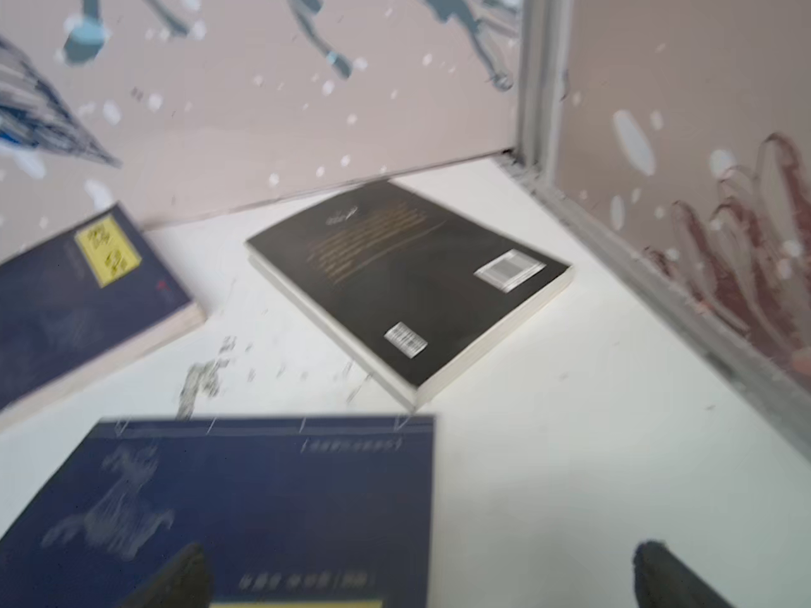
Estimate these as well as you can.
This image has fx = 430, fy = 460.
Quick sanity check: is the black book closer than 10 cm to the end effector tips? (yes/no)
no

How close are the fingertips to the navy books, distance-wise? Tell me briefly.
Distance from the fingertips to the navy books: 12.3 cm.

